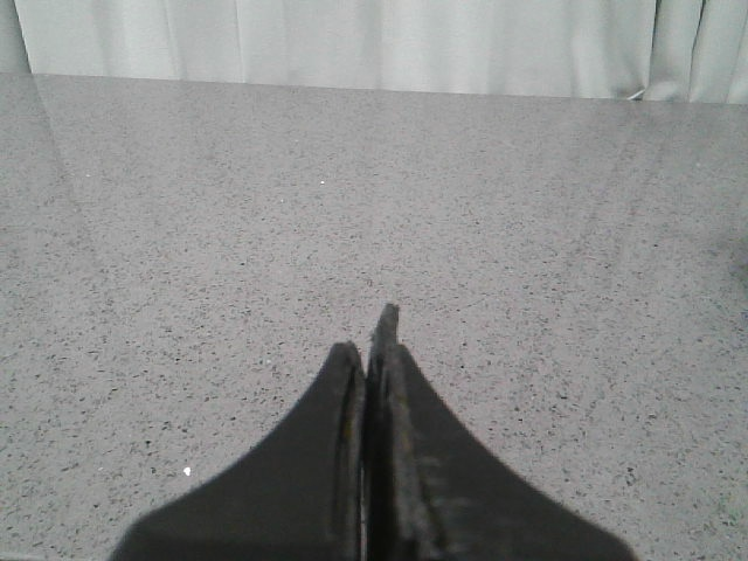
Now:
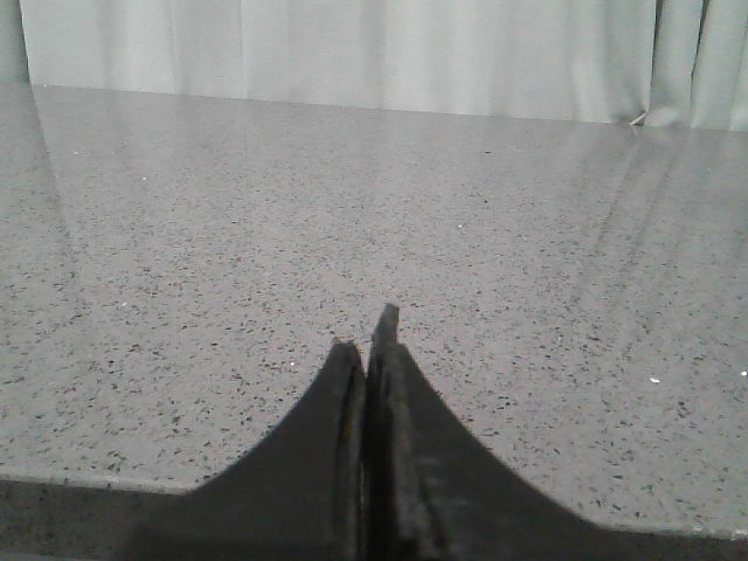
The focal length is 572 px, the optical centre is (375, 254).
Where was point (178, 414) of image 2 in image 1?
hidden
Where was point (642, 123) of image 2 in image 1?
[640, 98]
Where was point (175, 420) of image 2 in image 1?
hidden
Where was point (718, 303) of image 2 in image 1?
[678, 347]
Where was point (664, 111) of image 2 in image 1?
[663, 85]
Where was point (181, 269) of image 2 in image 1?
[198, 326]
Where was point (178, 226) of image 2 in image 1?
[191, 269]
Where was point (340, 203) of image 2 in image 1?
[339, 231]
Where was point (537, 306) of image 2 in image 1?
[514, 358]
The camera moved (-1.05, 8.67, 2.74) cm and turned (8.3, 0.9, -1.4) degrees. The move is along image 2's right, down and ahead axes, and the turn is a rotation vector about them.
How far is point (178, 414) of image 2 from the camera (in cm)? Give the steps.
In image 1: hidden, so can't triangulate
Estimated depth ≈ 22.1 cm
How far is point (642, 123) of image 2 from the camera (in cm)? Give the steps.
In image 1: (640, 98)
Lens distortion: small
Corrected for the turn = (640, 98) rotated by (-8.3, -0.9, 1.4) degrees = (625, 191)
Shift in y = 191 − 123 = 68 px
Pixels from centre = 191 − 254 = -63 px
Depth = (focal length × move down − pixels from centre × move ahead) ÷ shift = (572 × 8.67 − (-63) × 2.74) ÷ 68 = (4959.24 − (-172.62)) ÷ 68 = 5131.86 ÷ 68 = 75.5 cm
